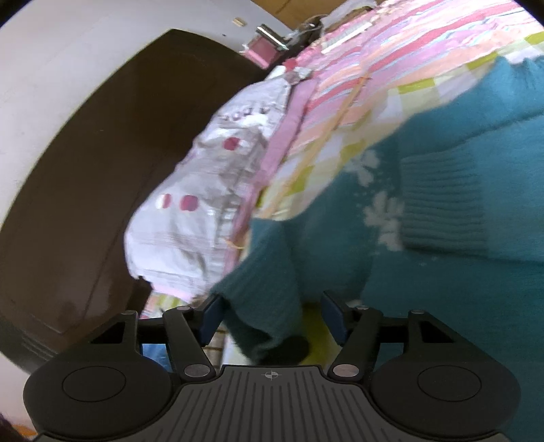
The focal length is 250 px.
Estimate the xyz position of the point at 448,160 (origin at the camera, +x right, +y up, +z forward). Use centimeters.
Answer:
(14.0, 5.9, 16.1)

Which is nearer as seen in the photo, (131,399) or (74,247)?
(131,399)

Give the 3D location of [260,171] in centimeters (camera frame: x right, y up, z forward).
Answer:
(-2.3, 12.4, 48.4)

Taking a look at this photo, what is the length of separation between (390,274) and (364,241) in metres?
0.049

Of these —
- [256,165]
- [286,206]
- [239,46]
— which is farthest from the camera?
[239,46]

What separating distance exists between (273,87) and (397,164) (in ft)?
1.619

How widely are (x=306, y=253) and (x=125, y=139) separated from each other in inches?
30.85

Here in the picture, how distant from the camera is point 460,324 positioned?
10.8 centimetres

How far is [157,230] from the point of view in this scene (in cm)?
42.9

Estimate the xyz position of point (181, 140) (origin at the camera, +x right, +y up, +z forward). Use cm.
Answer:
(-31.9, 33.1, 80.4)

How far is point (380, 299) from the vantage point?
150mm

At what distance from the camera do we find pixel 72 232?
58.3cm

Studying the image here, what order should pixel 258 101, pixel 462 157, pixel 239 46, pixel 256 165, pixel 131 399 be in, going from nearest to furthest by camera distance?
pixel 131 399 → pixel 462 157 → pixel 256 165 → pixel 258 101 → pixel 239 46

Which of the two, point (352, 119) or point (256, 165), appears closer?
point (352, 119)

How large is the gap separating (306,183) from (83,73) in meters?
1.063

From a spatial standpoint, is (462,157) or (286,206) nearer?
(462,157)

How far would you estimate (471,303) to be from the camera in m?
0.109

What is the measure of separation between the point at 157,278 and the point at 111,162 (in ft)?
1.677

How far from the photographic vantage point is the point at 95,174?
64.4cm

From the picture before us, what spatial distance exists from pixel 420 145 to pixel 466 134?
4.6 cm

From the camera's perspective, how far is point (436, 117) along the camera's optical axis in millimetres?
182

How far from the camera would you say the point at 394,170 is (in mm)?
207

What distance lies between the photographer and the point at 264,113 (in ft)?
1.746
